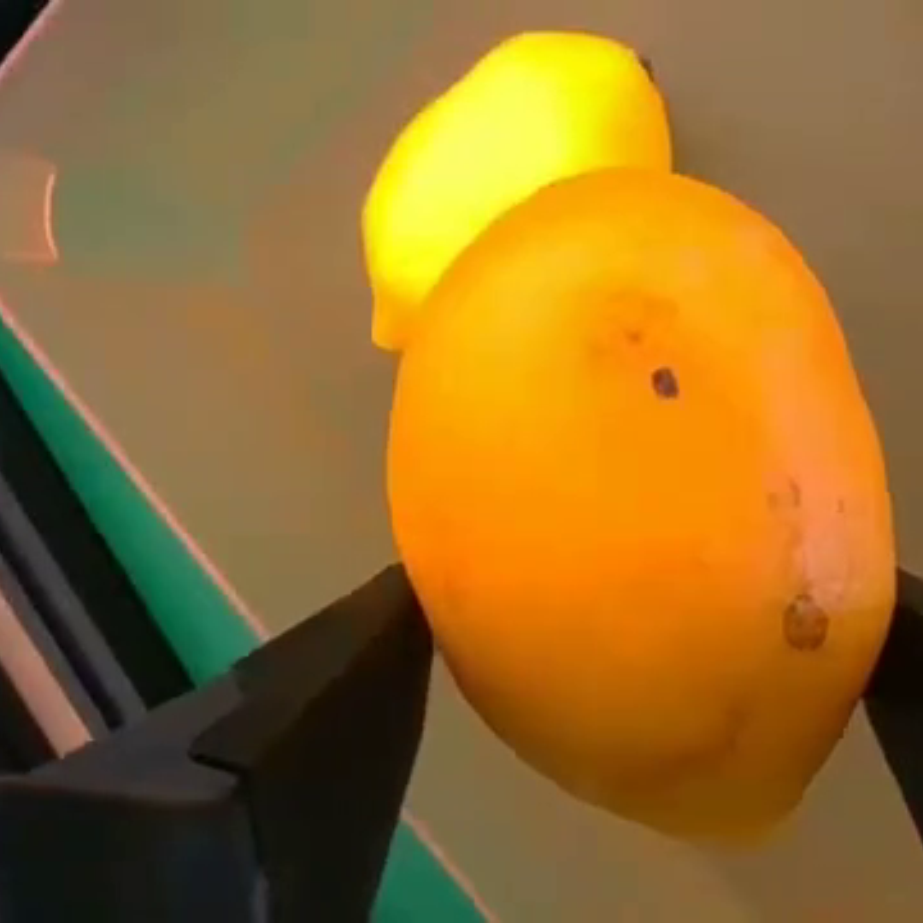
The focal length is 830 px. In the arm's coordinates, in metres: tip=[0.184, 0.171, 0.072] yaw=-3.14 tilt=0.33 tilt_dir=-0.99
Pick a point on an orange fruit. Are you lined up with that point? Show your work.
Orange fruit: at (639, 478)
Where the gripper would land: (640, 615)
Error right in the picture ~ 0.003 m
Error up in the picture ~ 0.021 m
Picture right, in the arm's axes = (cos(yaw), sin(yaw)) = (cos(-3.14), sin(-3.14)) = (-1.000, -0.002)
Picture up, in the arm's axes = (-sin(yaw), cos(yaw)) = (0.002, -1.000)
Move = error right * picture right + error up * picture up = 0.003 * (-1.000, -0.002) + 0.021 * (0.002, -1.000) = (-0.003, -0.021) m
New position = tip + move = (0.184, 0.171) + (-0.003, -0.021) = (0.181, 0.150) m
Distance to move = sqrt((-0.003)**2 + (-0.021)**2) = 0.021 m
Lined up (within 0.02 m)? 0.021 >= 0.02, so no
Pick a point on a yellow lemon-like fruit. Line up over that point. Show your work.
Yellow lemon-like fruit: at (547, 114)
Where the gripper would land: (640, 615)
Error right in the picture ~ -0.019 m
Error up in the picture ~ 0.076 m
Picture right, in the arm's axes = (cos(yaw), sin(yaw)) = (cos(-3.14), sin(-3.14)) = (-1.000, -0.002)
Picture up, in the arm's axes = (-sin(yaw), cos(yaw)) = (0.002, -1.000)
Move = error right * picture right + error up * picture up = -0.019 * (-1.000, -0.002) + 0.076 * (0.002, -1.000) = (0.019, -0.076) m
New position = tip + move = (0.184, 0.171) + (0.019, -0.076) = (0.203, 0.095) m
Distance to move = sqrt(0.019**2 + (-0.076)**2) = 0.078 m
Already lined up (within 0.02 m)? 0.078 >= 0.02, so no
